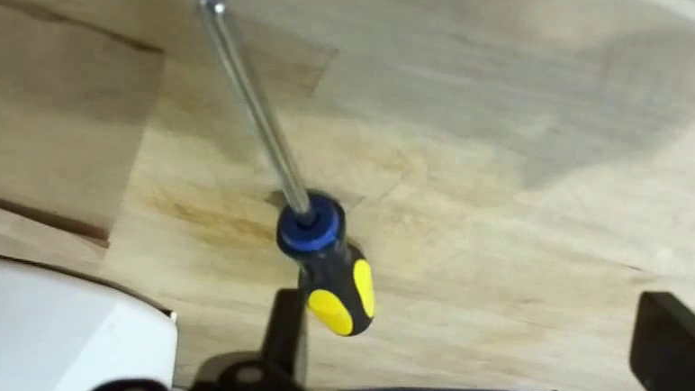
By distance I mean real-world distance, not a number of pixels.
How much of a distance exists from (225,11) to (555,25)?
69mm

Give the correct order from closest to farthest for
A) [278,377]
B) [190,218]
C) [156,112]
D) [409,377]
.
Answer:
[278,377]
[156,112]
[190,218]
[409,377]

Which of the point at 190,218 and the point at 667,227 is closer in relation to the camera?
the point at 667,227

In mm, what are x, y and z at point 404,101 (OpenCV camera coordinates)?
(14, -24, 170)

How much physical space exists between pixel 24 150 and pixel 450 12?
14.8cm

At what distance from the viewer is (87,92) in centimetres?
18.0

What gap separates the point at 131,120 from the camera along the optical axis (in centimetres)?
19.3

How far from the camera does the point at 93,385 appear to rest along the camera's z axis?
32.4 cm

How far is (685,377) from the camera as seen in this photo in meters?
0.134

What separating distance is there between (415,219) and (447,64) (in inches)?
3.56

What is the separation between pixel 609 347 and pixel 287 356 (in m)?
0.291

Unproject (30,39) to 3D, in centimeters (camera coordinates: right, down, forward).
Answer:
(-7.6, -3.7, 16.2)

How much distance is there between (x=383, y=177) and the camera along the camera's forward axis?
0.208m

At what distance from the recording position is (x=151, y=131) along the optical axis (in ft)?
0.651

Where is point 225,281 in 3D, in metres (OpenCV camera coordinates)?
(-0.062, 0.044, 0.331)

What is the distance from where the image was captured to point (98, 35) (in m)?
0.158

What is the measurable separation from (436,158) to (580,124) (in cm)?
4.1

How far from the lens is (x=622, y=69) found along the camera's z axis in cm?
14.9

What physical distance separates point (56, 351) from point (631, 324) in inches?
11.11

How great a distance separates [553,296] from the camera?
0.296 metres

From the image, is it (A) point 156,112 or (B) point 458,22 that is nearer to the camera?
(B) point 458,22

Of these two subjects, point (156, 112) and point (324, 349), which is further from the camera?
point (324, 349)

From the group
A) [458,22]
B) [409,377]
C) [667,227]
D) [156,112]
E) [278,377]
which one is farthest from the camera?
[409,377]
